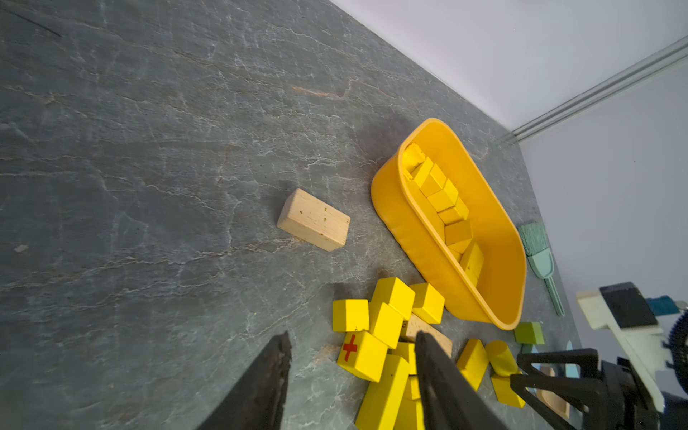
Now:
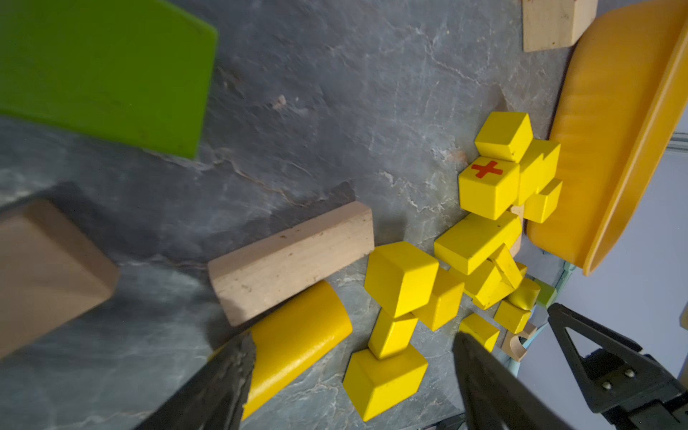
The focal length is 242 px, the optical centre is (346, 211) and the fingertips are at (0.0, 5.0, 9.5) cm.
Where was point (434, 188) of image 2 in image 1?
[320, 393]
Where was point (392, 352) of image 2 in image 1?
out of view
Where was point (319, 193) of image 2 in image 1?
out of view
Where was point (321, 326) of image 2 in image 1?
out of view
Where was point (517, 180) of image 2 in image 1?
[375, 339]
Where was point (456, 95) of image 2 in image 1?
[290, 328]
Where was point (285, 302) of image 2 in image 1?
out of view
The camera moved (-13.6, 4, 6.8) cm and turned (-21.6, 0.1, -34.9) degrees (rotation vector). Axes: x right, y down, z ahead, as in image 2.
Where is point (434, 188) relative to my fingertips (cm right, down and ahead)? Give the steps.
In image 1: (320, 393)
Lens distortion: small
With the camera's turn undone = (320, 393) rotated by (21.6, -0.1, 34.9) degrees = (264, 244)
Disparity in x = 264 − 434 = -170 px
Pixels from centre = 264 − 346 = -82 px
Depth = (focal length × move right − pixels from centre × move ahead) ÷ disparity = (242 × (-13.6) − (-82) × 6.8) ÷ (-170) = (-3291.2 − (-557.6)) ÷ (-170) = -2733.6 ÷ (-170) = 16.1 cm
Right of the camera = (x − centre x) × depth ÷ focal length = (434 − 346) × 16.1 ÷ 242 = 5.9 cm
Down from the camera = (y − centre y) × depth ÷ focal length = (188 − 211) × 16.1 ÷ 242 = -1.5 cm
Offset = (right, down, depth) − fingertips = (5.9, -1.5, 16.1) − (0.0, 5.0, 9.5) = (5.9, -6.5, 6.6) cm
If I closed now, would that point be between the fingertips? no
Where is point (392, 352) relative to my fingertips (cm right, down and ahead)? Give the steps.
In image 1: out of view, so can't triangulate
Estimated depth ≈ 17.8 cm
Right of the camera ≈ 3.4 cm
Down from the camera ≈ 9.7 cm
Offset = (right, down, depth) − fingertips = (3.4, 9.7, 17.8) − (0.0, 5.0, 9.5) = (3.4, 4.7, 8.3) cm
If I closed now, would that point be between the fingertips? no
